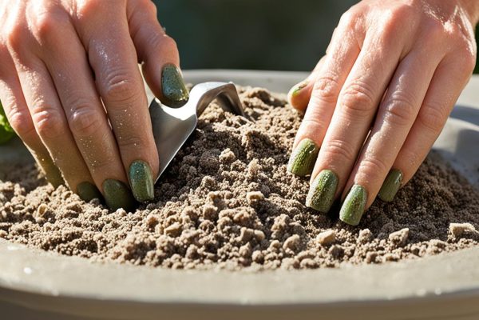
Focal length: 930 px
true distance the spot at pixel (368, 33) to the metal trowel at (188, 118) (centimetres)	9.7
spatial distance the spot at pixel (372, 224) to the spot at pixel (140, 110) (centimetres)	11.9
depth to the metal trowel at (188, 118) (centimetres)	45.4
